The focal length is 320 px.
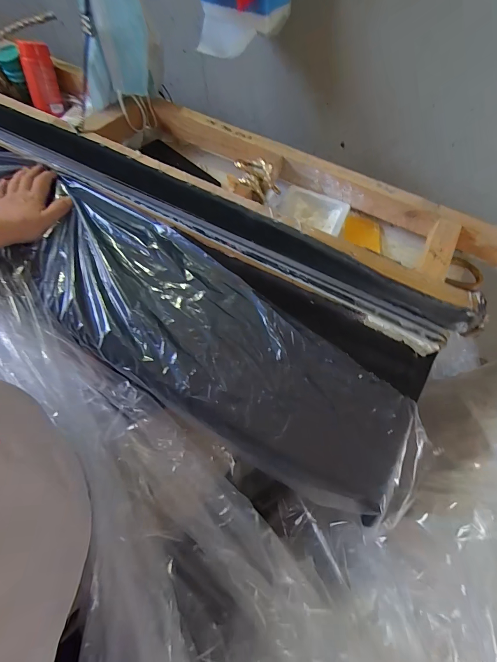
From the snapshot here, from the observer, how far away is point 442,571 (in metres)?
0.415

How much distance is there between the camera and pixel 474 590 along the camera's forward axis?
396mm

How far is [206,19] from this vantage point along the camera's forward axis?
562 mm

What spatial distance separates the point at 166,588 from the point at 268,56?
0.825 metres

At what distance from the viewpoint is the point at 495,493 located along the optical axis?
0.455 meters

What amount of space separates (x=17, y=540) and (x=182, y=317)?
29.3cm

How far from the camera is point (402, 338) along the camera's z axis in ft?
1.434

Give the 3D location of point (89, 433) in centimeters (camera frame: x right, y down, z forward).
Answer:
(-20.2, 13.1, 41.0)

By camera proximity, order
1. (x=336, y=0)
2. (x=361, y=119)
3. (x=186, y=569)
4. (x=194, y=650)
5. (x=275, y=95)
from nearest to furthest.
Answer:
(x=194, y=650) → (x=186, y=569) → (x=336, y=0) → (x=275, y=95) → (x=361, y=119)

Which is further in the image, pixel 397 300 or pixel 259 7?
pixel 259 7

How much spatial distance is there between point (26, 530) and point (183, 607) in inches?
10.22

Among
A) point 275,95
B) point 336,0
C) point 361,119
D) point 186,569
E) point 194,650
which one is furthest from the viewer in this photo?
point 361,119

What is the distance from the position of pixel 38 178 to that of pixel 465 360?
1.146 m

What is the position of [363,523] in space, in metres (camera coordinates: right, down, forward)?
(0.142, 0.240, 0.401)

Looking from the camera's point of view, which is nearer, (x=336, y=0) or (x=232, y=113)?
(x=336, y=0)

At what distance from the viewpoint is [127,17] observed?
475mm

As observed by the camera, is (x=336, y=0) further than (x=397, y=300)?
Yes

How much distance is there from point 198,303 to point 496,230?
1.409 feet

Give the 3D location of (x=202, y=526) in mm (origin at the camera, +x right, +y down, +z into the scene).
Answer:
(-64, 271, 447)

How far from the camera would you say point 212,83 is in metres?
0.722

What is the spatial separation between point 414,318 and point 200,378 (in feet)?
0.963

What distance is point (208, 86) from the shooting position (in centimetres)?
74.6

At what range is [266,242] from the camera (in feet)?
1.518
